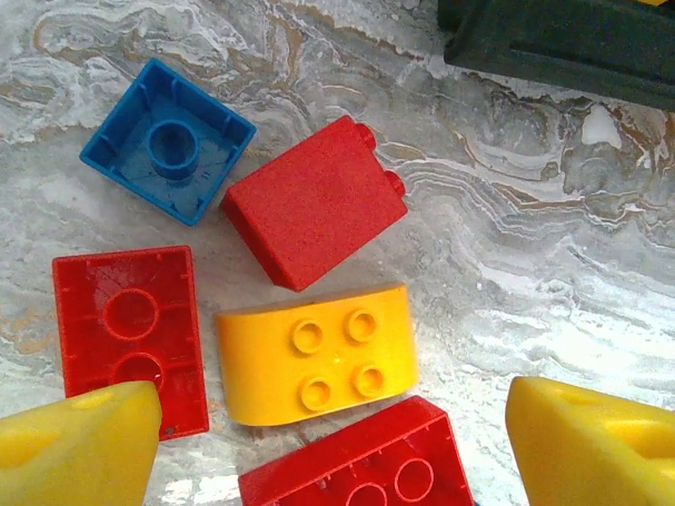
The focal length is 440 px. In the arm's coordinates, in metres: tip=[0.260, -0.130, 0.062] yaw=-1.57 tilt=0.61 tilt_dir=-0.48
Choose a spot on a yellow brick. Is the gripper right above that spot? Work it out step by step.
Yellow brick: pixel (319, 356)
Going straight down, the gripper lands at: (297, 374)
Error right in the image: about 0.006 m
Error up in the image: about 0.004 m
Image right, in the arm's axes = (cos(yaw), sin(yaw)) = (cos(-1.57), sin(-1.57)) = (0.001, -1.000)
Image up, in the arm's axes = (-sin(yaw), cos(yaw)) = (1.000, 0.001)
Move = error right * image right + error up * image up = 0.006 * (0.001, -1.000) + 0.004 * (1.000, 0.001) = (0.004, -0.006) m
Target = tip + move = (0.260, -0.130) + (0.004, -0.006) = (0.264, -0.136) m
Length of the move = sqrt(0.004^2 + (-0.006)^2) = 0.007 m
Lined up (within 0.02 m)? 0.007 < 0.02, so yes
